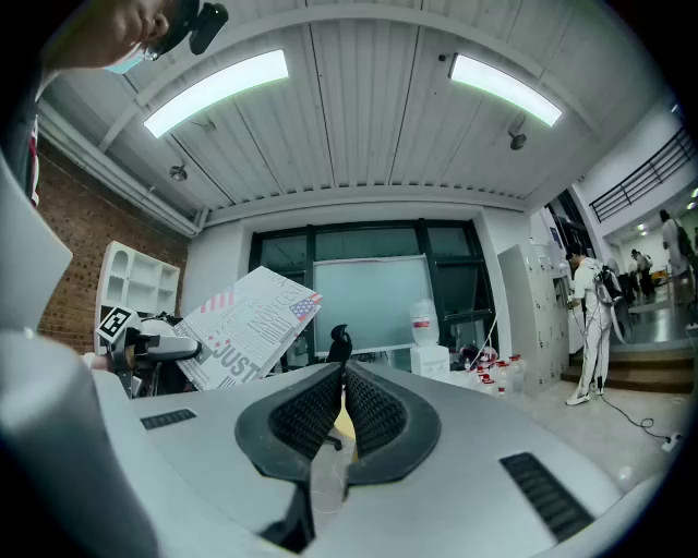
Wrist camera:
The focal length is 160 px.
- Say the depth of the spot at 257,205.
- Approx. 81.5 in.
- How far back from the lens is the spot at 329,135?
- Approx. 51.4 in.
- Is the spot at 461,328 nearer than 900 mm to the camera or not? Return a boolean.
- False
